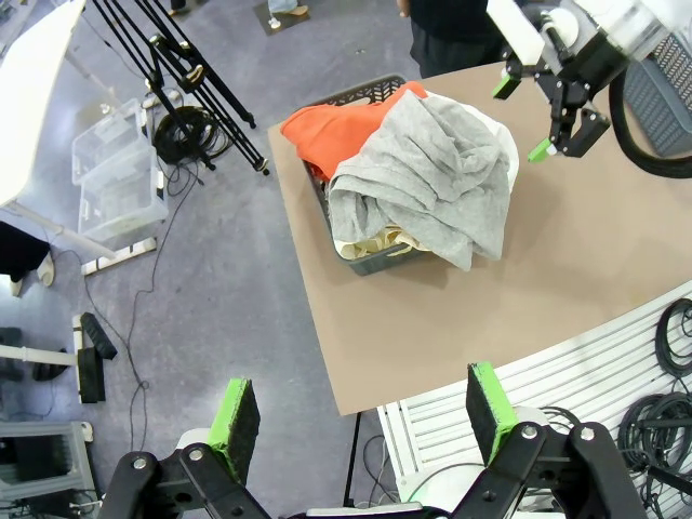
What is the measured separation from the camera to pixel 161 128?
1.946m

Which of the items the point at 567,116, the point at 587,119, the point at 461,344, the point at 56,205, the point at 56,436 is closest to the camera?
the point at 587,119

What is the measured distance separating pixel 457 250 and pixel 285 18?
2201 millimetres

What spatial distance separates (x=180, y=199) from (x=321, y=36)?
1.207 metres

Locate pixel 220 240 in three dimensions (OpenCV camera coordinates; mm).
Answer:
(-568, -90, 1730)

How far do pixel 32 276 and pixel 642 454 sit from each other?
9.610ft

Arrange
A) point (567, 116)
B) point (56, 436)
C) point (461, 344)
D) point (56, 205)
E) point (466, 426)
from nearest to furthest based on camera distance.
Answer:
point (567, 116) → point (461, 344) → point (466, 426) → point (56, 436) → point (56, 205)

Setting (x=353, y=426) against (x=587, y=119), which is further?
(x=353, y=426)

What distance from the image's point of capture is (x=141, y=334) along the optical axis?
5.492 feet

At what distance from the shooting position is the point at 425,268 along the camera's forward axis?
0.671m

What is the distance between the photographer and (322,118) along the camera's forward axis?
561mm

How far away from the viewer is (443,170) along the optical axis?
48.8 cm

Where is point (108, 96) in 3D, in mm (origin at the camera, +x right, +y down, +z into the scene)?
(-1468, -1017, 1980)

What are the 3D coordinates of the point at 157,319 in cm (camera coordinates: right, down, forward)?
(-87.6, 27.8, 168.0)

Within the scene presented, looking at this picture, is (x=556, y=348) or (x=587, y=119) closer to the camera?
(x=587, y=119)

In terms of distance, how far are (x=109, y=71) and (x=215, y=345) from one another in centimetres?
220.1

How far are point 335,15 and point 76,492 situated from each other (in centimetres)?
292.4

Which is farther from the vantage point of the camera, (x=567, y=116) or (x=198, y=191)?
(x=198, y=191)

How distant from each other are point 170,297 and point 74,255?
0.784 metres

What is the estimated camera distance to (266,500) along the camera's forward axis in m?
1.399

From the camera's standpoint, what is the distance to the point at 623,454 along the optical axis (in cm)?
61.5

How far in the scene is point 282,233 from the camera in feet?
5.537

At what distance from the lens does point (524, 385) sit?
28.12 inches
